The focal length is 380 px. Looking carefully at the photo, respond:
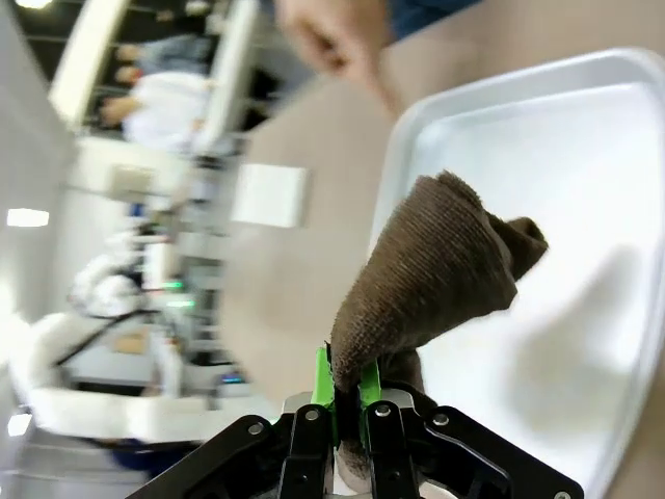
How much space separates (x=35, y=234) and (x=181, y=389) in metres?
3.199

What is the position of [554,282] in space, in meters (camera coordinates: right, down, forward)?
(0.165, 0.019, 0.249)

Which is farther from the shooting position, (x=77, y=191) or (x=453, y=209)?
(x=77, y=191)

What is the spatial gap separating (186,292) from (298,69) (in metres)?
2.188

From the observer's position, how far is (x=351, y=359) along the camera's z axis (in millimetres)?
118

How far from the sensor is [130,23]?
14.282 ft

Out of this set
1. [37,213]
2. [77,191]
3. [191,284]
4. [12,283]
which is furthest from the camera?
[77,191]

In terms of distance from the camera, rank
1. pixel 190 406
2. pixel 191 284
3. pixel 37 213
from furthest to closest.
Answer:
1. pixel 37 213
2. pixel 191 284
3. pixel 190 406

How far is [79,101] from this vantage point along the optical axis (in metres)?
4.182

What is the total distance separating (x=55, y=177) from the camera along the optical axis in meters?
4.120

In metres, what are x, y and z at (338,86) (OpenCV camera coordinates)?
(0.009, -0.286, 0.596)

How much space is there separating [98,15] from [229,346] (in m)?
5.875

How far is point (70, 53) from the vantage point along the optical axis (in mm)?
3938

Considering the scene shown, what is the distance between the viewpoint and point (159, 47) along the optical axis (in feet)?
9.687

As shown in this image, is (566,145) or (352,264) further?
(352,264)

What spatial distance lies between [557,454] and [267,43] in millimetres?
4075

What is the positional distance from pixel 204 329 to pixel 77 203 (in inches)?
154.09

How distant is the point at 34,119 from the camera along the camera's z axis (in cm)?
294.0

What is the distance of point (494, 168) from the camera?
1.021 feet

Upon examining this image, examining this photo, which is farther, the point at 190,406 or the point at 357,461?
the point at 190,406

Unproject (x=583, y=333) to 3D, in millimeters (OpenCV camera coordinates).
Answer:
(175, 53, 222)

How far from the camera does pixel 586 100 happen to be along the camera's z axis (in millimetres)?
229

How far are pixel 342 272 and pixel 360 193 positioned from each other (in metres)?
0.109
